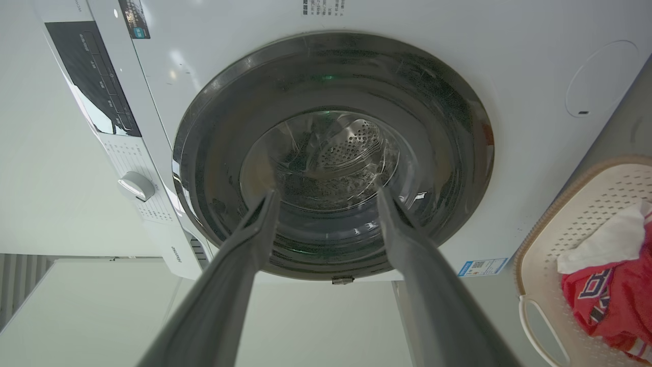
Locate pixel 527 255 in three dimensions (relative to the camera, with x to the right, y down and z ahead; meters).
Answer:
(0.360, 0.132, 0.432)

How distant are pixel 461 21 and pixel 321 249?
454 mm

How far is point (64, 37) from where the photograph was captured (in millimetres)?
325

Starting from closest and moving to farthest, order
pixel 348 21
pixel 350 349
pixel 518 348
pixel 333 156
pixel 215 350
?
pixel 215 350, pixel 348 21, pixel 333 156, pixel 518 348, pixel 350 349

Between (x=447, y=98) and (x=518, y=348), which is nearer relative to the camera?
(x=447, y=98)

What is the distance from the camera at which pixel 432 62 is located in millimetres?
307

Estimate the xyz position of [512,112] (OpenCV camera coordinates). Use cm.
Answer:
(28.7, -10.4, 37.6)

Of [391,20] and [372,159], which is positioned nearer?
[391,20]

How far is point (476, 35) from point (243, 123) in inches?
12.53

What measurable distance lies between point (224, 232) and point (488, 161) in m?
0.457

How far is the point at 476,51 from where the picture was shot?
32.0 centimetres

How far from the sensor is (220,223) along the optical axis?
443 mm

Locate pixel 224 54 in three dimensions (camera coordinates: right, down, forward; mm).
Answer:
(-124, -158, 311)

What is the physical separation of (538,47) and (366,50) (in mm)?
242

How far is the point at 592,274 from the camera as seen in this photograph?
1.221 ft

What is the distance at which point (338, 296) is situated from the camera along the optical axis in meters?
1.019

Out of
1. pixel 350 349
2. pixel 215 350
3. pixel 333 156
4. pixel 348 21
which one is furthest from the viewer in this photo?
pixel 350 349

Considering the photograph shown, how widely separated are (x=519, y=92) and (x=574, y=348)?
1.346 ft

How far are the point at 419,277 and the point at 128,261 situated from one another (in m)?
1.593

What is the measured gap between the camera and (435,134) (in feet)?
1.153

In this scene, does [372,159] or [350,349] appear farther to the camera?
[350,349]

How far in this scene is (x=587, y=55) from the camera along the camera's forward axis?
1.091 feet

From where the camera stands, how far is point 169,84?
0.343 meters
